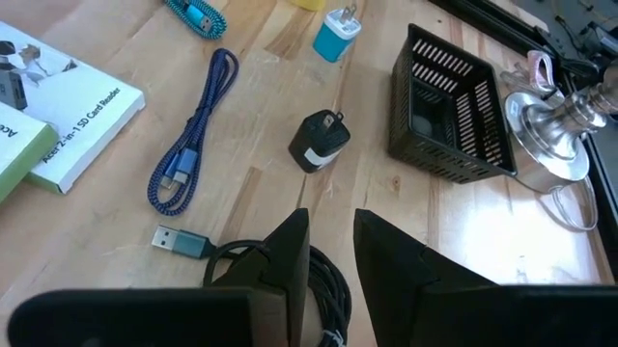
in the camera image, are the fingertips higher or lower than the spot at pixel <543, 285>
Higher.
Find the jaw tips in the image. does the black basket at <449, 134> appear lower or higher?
Higher.
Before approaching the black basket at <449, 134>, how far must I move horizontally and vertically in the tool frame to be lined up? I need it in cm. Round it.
Right by 15 cm / down by 3 cm.
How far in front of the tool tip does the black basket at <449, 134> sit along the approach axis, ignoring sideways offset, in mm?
250 mm.
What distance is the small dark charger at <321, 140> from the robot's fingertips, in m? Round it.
0.13 m.
